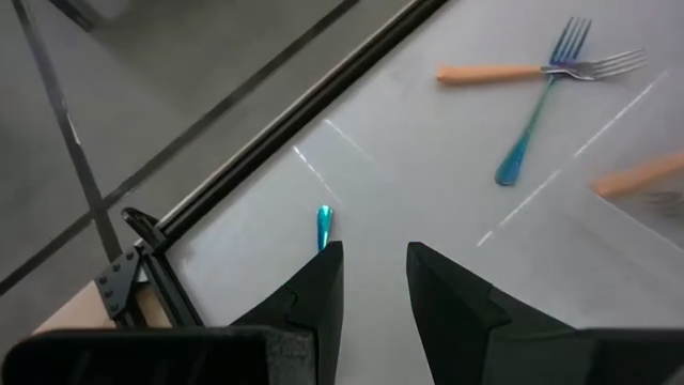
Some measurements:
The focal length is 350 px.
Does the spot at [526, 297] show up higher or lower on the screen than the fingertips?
lower

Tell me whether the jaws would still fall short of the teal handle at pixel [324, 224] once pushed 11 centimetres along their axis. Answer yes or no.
yes

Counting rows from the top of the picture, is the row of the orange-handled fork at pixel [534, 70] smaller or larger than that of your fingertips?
smaller

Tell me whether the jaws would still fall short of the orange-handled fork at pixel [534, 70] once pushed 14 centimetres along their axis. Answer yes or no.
yes

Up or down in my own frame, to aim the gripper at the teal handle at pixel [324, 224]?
down

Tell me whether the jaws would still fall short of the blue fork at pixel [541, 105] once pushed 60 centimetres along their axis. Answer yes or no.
no

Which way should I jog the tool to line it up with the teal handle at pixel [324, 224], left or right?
left

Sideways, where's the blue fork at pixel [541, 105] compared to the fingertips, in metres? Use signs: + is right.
0.197

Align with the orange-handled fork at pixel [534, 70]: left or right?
right

